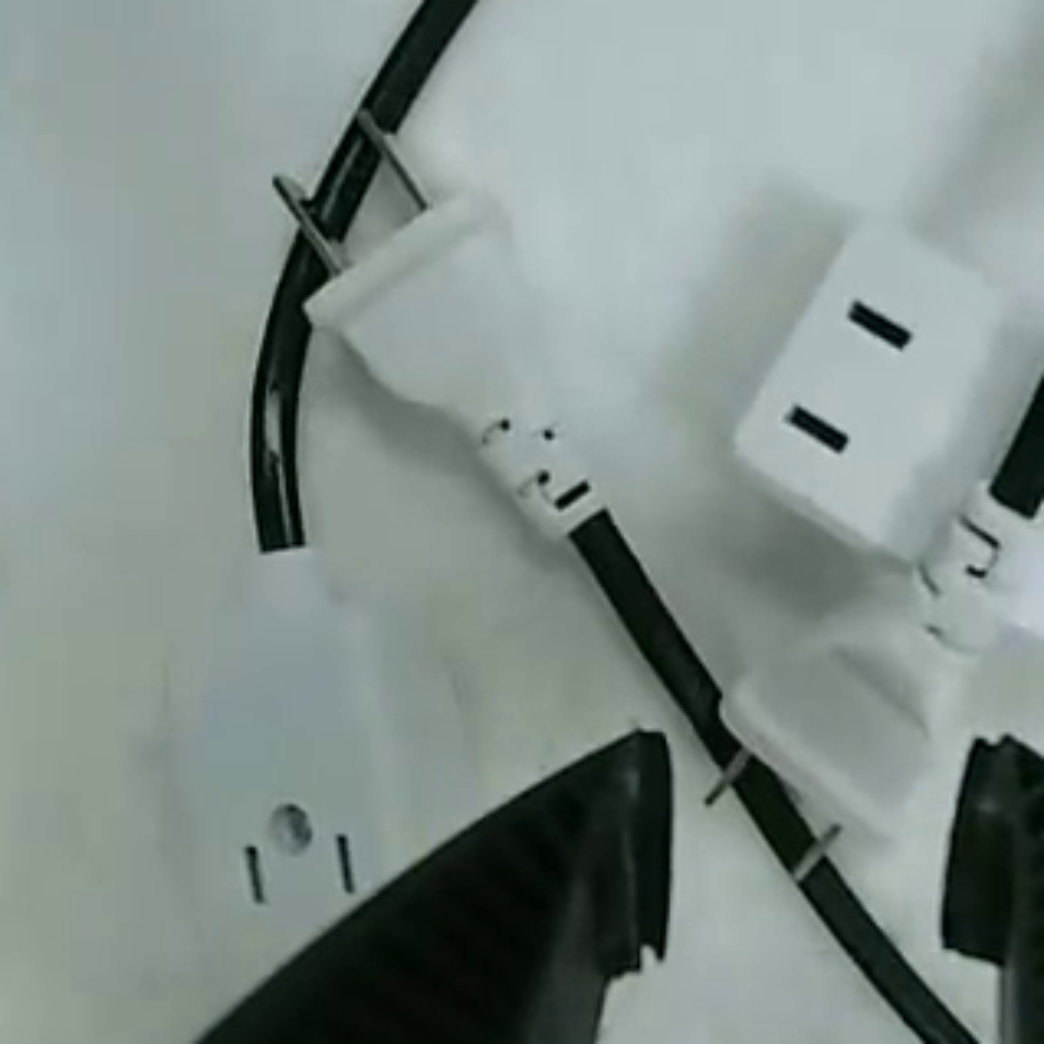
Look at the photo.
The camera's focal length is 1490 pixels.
Q1. Width across the outlet socket, please.
A1. Approx. 0.023m.

Q2. What is the distance between the outlet socket seen at (851, 385) and the loose plug seen at (832, 740), measured point to point?
A2. Approx. 0.039m.

Q3. What distance separates the outlet socket from the camera?
A3. Approx. 0.152m.

